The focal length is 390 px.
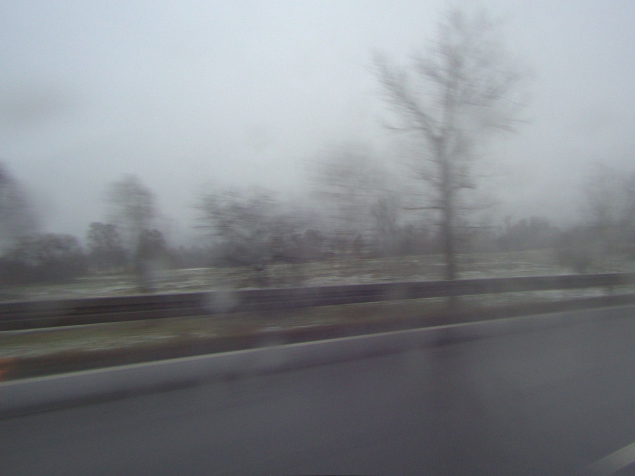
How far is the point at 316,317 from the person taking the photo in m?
28.8

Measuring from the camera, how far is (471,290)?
307 inches

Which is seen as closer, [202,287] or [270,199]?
[202,287]

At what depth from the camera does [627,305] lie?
30.0 feet

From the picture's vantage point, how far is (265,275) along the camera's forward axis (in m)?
34.1

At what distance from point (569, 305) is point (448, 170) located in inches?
807

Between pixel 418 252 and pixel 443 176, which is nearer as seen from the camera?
pixel 418 252

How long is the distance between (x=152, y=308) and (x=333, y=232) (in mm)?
9762

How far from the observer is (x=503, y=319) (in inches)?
293

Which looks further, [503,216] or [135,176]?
[135,176]

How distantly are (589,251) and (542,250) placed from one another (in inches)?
528

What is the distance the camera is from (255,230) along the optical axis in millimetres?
34411

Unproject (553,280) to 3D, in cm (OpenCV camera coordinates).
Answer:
(562, 98, 908)

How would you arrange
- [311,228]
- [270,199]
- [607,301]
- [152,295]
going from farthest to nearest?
[270,199]
[311,228]
[607,301]
[152,295]

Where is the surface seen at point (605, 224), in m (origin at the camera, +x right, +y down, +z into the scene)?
(14.38, -0.66, 18.94)

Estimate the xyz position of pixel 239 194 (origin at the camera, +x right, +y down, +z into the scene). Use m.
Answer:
(-6.74, -3.54, 33.98)

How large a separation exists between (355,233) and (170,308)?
1057 cm

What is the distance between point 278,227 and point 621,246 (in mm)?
23185

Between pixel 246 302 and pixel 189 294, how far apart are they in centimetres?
81

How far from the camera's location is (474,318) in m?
7.19

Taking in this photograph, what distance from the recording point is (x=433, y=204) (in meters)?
28.8

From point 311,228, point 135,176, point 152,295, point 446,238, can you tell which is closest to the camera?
point 152,295

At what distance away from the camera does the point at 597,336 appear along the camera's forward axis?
5915 millimetres
